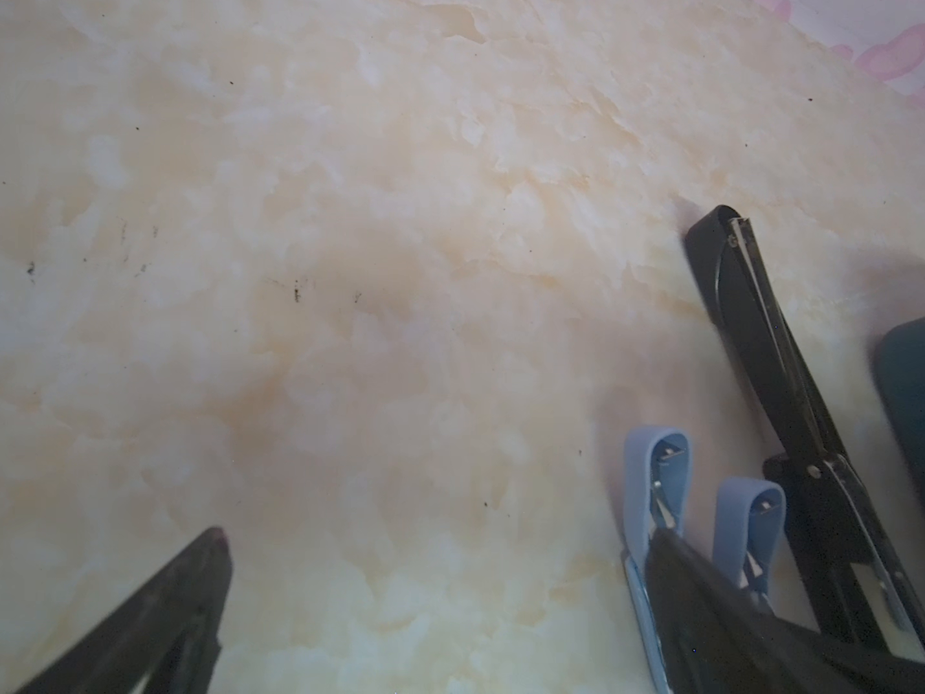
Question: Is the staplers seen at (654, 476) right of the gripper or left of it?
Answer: right

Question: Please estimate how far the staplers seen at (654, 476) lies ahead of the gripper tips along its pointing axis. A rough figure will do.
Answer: around 3 inches

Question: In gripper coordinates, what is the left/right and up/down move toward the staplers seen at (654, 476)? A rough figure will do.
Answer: right 4 inches and down 2 inches

